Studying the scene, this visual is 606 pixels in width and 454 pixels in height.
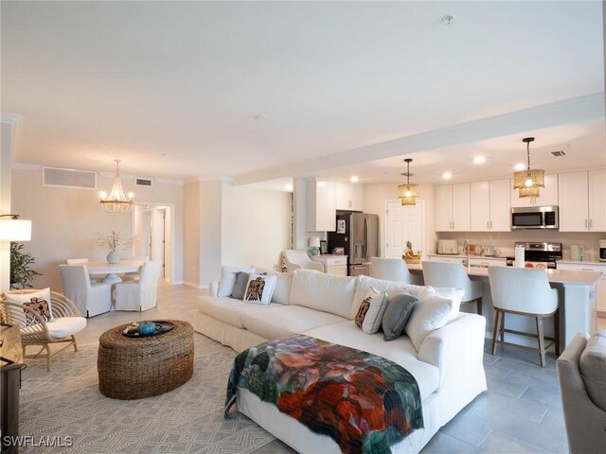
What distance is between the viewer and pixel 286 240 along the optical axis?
9297 mm

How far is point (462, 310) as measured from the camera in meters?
4.35

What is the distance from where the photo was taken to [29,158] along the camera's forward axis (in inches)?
226

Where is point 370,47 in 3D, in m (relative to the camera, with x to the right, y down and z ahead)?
(0.47, -1.24, 2.28)

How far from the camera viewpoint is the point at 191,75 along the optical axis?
2.69 m

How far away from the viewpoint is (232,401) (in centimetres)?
244

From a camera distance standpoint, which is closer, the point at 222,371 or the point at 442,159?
the point at 222,371

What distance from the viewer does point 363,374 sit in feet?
6.37

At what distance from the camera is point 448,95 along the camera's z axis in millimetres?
3021

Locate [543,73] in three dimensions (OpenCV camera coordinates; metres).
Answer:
(1.91, -1.22, 2.62)

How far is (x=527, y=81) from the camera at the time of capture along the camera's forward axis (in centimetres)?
277

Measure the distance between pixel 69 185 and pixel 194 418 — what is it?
20.4 ft

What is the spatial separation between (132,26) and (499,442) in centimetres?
354

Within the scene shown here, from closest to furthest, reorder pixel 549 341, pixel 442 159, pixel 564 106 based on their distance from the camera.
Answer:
1. pixel 564 106
2. pixel 549 341
3. pixel 442 159

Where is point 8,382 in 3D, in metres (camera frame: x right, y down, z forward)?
(-1.52, 0.80, 1.70)

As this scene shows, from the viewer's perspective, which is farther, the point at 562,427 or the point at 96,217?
the point at 96,217

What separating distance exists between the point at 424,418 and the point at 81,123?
14.7ft

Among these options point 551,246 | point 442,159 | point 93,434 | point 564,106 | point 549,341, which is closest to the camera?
point 93,434

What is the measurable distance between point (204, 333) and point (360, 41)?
3.76 m

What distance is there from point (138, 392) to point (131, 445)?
62 centimetres

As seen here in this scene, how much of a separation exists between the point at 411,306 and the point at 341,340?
24.5 inches

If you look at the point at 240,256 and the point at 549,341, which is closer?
the point at 549,341

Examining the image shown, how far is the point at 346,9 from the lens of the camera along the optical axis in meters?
1.89
